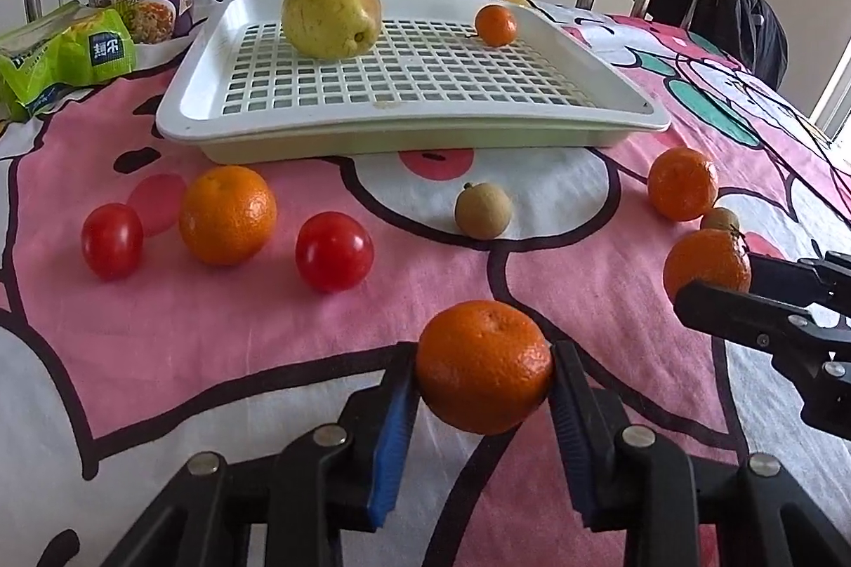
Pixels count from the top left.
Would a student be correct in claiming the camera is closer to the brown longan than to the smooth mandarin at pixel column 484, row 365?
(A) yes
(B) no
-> (B)
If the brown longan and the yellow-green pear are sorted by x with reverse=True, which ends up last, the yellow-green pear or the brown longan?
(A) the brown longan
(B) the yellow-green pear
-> (B)
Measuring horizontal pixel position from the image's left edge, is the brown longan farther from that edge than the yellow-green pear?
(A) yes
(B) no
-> (A)
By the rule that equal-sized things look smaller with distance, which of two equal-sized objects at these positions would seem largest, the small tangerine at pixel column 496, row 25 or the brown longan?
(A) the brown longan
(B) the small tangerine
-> (A)
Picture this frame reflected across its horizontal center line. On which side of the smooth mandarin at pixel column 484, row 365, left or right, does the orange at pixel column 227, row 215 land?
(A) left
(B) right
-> (A)
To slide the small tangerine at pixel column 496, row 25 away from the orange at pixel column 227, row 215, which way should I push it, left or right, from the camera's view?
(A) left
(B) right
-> (B)
